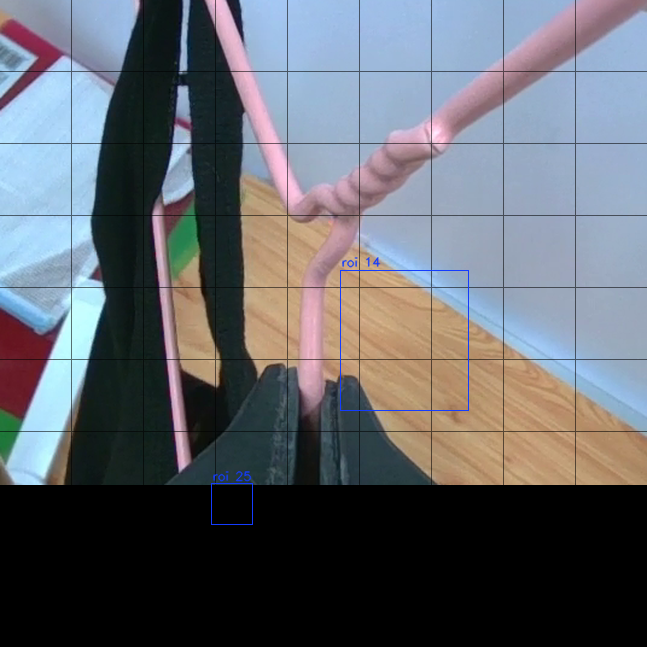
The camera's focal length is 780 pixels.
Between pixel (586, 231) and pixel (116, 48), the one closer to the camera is pixel (586, 231).
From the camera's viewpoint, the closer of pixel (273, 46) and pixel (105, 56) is pixel (273, 46).
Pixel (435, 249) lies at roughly sixty-nine centimetres from the camera.
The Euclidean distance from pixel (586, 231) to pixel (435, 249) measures fifteen centimetres.
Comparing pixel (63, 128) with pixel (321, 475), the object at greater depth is pixel (63, 128).
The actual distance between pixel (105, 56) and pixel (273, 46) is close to twenty-one centimetres.
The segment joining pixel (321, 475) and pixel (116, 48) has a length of seventy centimetres.
